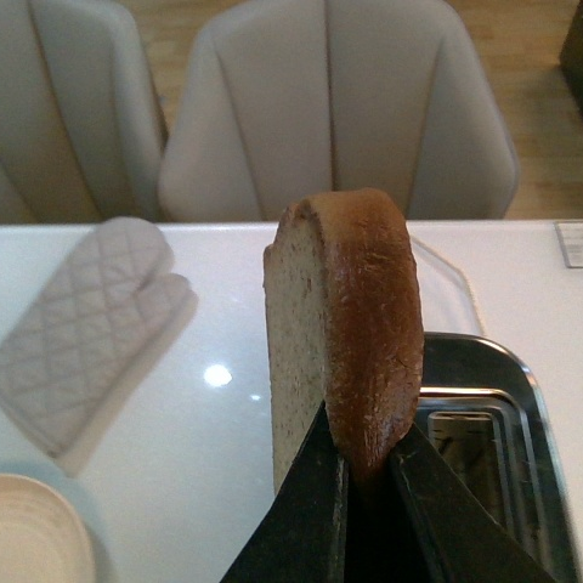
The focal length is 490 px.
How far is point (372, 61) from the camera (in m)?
0.647
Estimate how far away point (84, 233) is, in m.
0.634
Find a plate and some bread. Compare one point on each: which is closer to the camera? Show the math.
Plate: at (1, 527), depth ≈ 42.6 cm
Bread: at (341, 288), depth ≈ 8.1 cm
Depths: 8.1 < 42.6
Closer to the camera: bread
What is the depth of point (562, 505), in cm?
25.3
